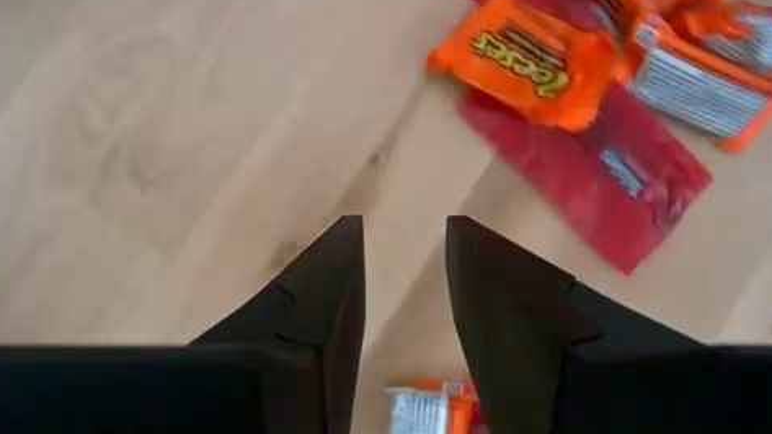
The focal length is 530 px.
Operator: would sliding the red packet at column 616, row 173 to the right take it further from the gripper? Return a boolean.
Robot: True
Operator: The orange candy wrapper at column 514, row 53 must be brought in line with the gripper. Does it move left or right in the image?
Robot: Left.
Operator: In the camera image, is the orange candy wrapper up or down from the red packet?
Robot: Up.
